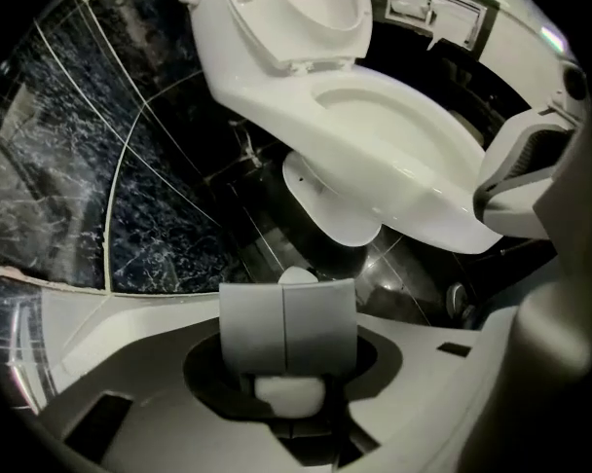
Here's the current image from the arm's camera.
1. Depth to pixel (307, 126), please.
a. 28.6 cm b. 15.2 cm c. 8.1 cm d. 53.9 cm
b. 15.2 cm
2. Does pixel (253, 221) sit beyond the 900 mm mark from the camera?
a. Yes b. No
b. No
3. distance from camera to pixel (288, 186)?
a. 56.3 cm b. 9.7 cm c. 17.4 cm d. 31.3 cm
a. 56.3 cm
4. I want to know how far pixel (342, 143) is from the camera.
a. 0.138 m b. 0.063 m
a. 0.138 m
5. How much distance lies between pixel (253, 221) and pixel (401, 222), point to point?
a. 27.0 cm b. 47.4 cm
b. 47.4 cm
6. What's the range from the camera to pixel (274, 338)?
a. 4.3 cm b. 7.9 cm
b. 7.9 cm
